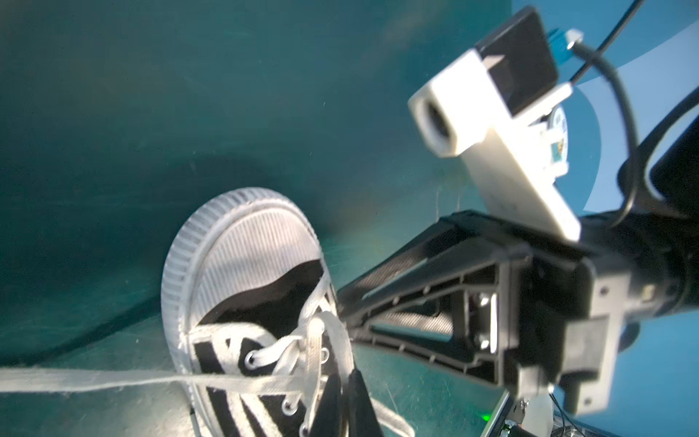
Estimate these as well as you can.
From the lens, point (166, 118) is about 132 mm away.
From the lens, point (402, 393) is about 263 mm away.
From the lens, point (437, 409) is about 307 mm away.
